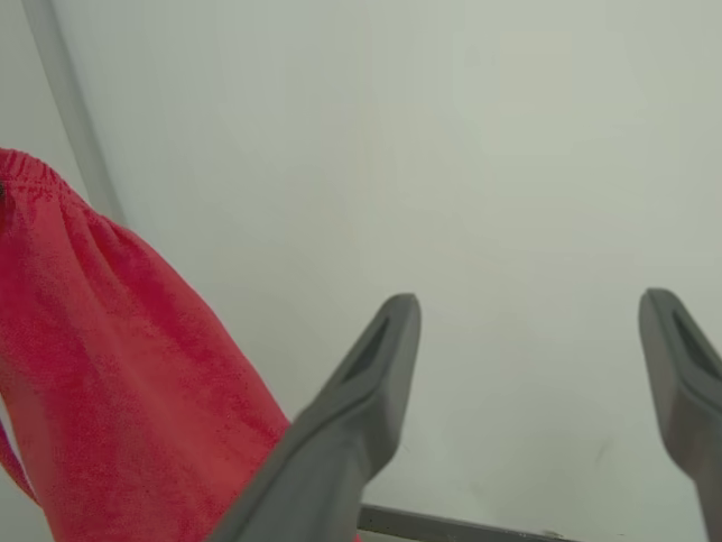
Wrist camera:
> How far does the surface at (350, 82) lie from the point of view of this shot? Give it in cm.
54.1 centimeters
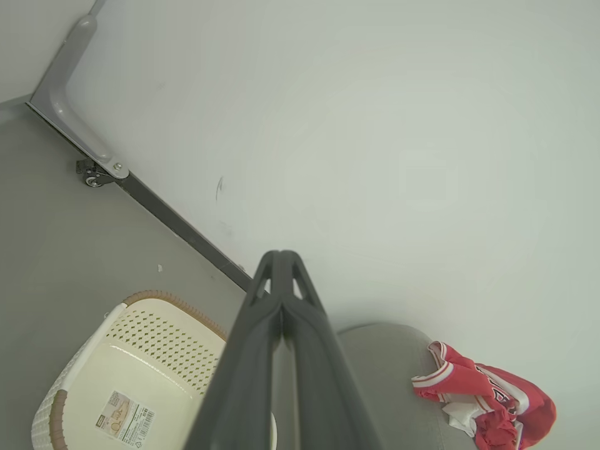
> How far does the surface at (100, 49) lie from the point of view of this shot? Give it in cm.
46.9 centimeters
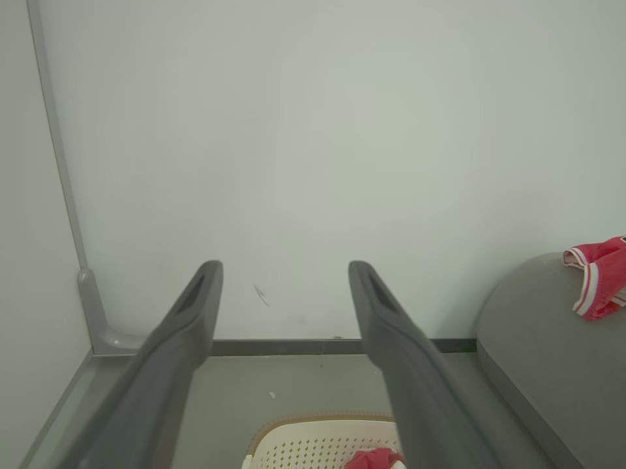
> How far does the surface at (270, 331) lie from the point of view of this shot? Give it in cm.
71.6 centimeters
